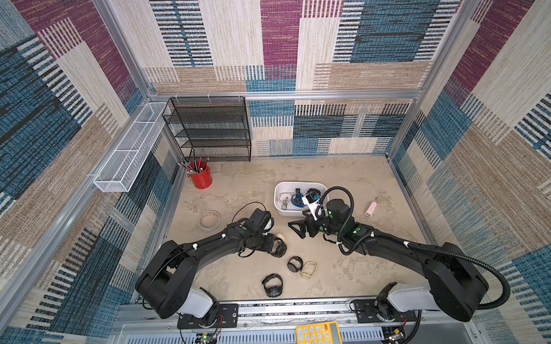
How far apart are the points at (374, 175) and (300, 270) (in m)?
0.644
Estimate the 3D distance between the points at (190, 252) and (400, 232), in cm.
86.0
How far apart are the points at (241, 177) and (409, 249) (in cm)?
83.0
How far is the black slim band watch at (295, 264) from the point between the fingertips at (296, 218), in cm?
18.6
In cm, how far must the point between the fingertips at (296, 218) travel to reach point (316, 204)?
12.7
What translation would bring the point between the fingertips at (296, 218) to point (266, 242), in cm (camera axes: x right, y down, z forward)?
-11.0, 8.1, -4.0
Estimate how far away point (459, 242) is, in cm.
80.8
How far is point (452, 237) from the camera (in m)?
0.841
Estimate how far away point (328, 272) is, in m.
0.839
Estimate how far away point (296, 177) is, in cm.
114.8
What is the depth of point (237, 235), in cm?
61.2
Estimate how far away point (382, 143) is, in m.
1.217
